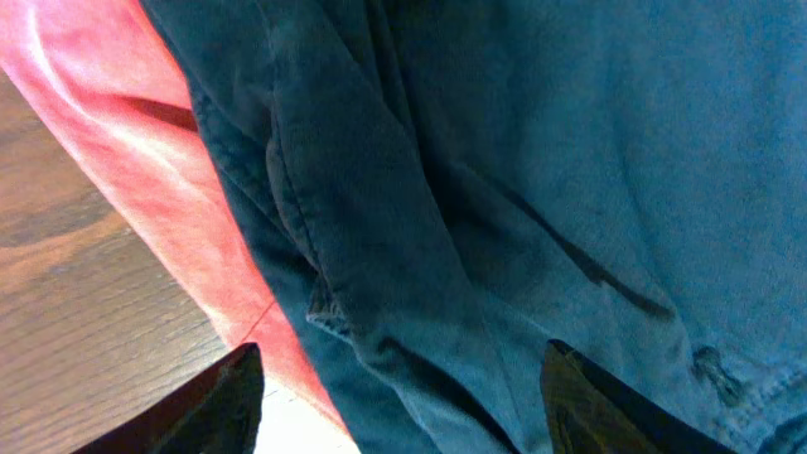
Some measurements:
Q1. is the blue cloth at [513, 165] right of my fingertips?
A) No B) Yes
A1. B)

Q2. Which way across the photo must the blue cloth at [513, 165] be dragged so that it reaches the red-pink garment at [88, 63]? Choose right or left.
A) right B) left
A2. B)

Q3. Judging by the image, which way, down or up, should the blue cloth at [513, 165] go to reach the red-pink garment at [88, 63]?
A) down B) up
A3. B)

